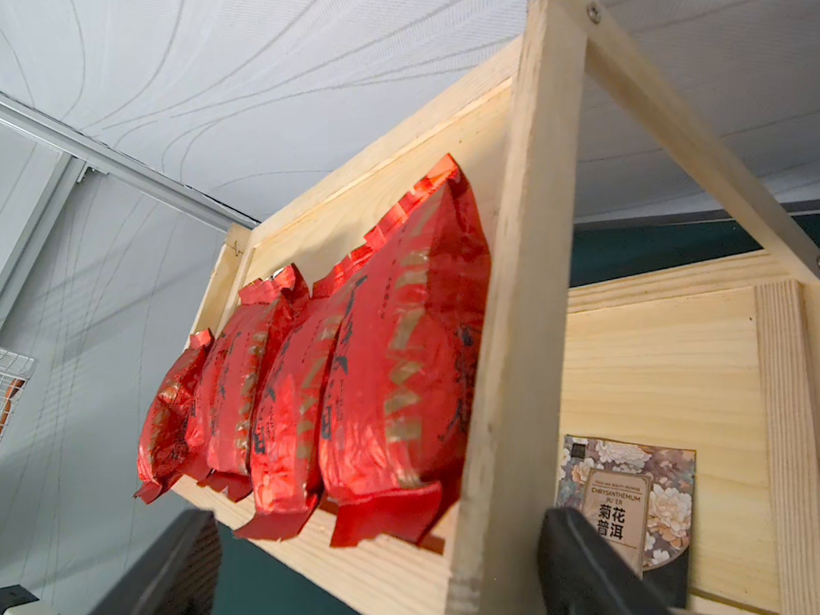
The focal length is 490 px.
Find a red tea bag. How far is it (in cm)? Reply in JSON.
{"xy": [397, 399], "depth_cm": 11.1}
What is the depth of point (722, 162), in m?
0.176
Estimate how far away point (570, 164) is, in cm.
12.1
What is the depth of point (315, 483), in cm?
14.5
